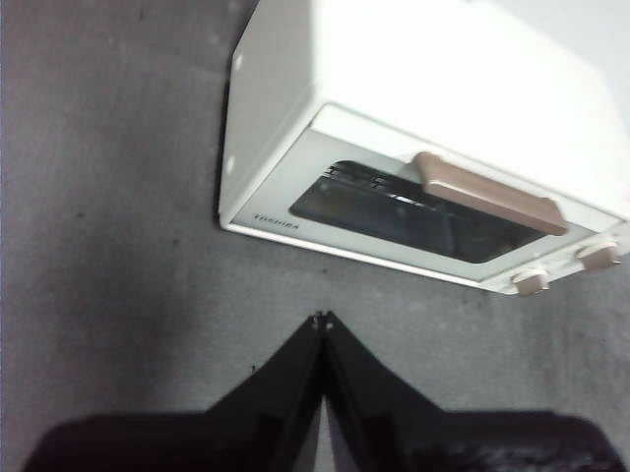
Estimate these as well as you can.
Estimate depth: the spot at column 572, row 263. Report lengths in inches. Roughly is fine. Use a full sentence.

The camera sees the spot at column 572, row 263 at a depth of 18 in.

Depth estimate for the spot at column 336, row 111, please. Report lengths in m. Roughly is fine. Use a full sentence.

In this image, the depth of the spot at column 336, row 111 is roughly 0.25 m.

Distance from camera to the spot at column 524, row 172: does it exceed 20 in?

Nope.

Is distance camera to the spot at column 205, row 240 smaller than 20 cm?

Nope.

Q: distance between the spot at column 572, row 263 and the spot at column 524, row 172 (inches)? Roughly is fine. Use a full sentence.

The segment joining the spot at column 572, row 263 and the spot at column 524, row 172 has a length of 8 in.

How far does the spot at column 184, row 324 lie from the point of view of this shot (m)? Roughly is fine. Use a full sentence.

The distance from the camera to the spot at column 184, row 324 is 0.35 m.

